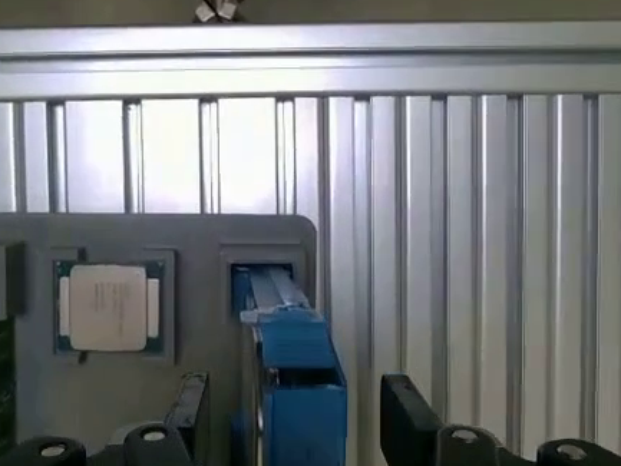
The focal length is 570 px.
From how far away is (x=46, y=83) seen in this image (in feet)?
0.90

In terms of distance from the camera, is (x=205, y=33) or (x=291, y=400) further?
(x=205, y=33)

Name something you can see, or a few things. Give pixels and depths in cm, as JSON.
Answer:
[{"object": "disk", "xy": [297, 407], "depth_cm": 13.5}, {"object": "small square chip", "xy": [111, 306], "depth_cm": 26.4}]

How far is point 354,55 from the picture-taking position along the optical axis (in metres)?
0.29

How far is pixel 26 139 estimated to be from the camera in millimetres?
274

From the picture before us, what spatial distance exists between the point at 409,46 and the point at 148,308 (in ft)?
0.61

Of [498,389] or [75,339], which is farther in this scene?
[498,389]

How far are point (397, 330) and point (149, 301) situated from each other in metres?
0.13

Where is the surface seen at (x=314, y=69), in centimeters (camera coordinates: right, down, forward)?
(0.2, -8.4, 28.9)

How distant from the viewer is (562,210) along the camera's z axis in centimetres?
30.9

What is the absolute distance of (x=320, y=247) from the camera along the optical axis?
0.971 feet

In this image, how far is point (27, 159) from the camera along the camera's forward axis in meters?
0.28

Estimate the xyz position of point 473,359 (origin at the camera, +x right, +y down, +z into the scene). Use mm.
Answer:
(85, 66, 308)

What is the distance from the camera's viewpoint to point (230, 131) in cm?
28.7

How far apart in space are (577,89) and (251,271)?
19.7 centimetres

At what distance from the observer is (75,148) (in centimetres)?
27.8

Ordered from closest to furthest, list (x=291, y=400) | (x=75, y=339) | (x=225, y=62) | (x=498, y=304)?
(x=291, y=400) → (x=75, y=339) → (x=225, y=62) → (x=498, y=304)

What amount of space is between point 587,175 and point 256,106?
0.582ft
